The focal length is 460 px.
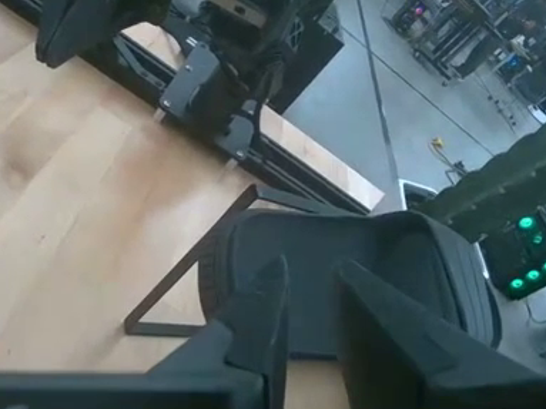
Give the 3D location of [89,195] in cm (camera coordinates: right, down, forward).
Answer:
(-16.8, -0.8, 41.6)

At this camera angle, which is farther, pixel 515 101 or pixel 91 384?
pixel 515 101

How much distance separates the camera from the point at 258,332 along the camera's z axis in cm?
7.0

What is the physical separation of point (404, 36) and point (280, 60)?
17.172 ft

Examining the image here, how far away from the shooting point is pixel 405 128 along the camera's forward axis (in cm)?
382.1

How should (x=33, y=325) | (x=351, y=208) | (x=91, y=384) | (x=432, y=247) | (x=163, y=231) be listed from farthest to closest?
1. (x=351, y=208)
2. (x=163, y=231)
3. (x=33, y=325)
4. (x=432, y=247)
5. (x=91, y=384)

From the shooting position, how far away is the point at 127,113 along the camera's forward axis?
52.0cm

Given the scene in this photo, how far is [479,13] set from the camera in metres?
4.83

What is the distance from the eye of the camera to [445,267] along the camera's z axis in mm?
271

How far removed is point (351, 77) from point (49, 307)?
3.71 m

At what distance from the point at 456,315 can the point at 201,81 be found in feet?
1.54

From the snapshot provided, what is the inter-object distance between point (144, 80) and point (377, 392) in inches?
20.77

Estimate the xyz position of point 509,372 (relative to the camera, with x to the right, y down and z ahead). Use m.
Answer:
(0.029, 0.021, 0.058)

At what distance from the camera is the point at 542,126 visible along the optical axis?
1.499 feet

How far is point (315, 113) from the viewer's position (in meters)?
2.94

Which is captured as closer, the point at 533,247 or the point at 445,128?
the point at 533,247

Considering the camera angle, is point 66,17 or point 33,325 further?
point 33,325

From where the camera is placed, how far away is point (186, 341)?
6.4 centimetres

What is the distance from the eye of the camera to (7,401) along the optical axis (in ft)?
0.11

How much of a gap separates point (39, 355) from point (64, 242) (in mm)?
97

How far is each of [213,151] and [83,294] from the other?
0.897 feet

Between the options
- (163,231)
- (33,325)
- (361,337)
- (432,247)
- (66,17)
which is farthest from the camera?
(163,231)

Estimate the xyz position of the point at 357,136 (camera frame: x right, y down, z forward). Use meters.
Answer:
(0.561, -0.459, 3.135)
